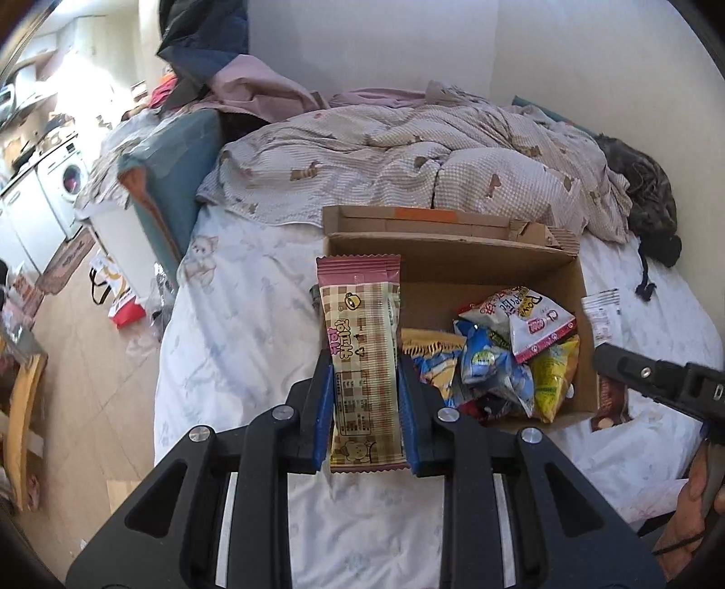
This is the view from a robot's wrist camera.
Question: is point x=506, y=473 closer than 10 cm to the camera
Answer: Yes.

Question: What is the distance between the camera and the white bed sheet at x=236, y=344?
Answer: ~33.2 cm.

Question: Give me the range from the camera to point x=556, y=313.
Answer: ~24.7 cm.

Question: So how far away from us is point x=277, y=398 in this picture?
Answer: ~29.1 cm.

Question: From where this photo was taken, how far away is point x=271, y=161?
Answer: ~57.5 cm.

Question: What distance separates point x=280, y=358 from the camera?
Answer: ~32.7 cm.

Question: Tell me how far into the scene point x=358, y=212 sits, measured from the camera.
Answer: ~40.9 cm.

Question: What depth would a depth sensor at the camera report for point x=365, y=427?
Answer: ~10.7 cm.

